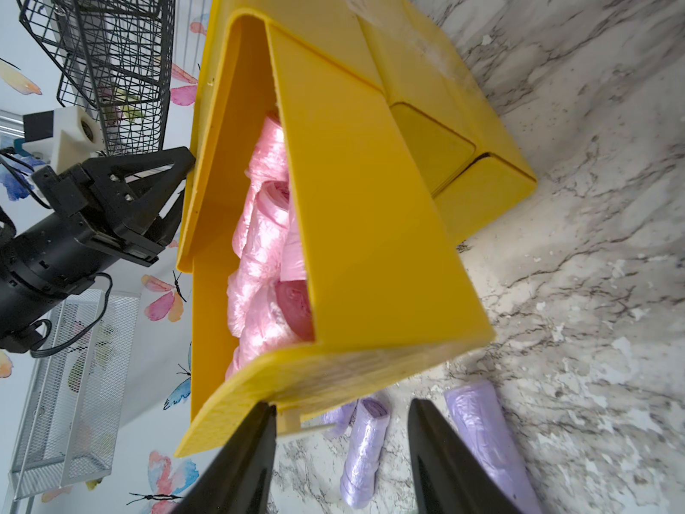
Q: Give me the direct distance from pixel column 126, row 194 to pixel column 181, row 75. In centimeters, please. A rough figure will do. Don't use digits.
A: thirty-seven centimetres
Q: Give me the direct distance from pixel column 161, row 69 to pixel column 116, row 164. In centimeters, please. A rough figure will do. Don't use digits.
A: eighteen centimetres
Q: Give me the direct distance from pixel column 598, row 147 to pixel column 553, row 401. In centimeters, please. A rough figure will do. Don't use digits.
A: sixteen centimetres
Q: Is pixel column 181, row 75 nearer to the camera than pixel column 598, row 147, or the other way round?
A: pixel column 598, row 147
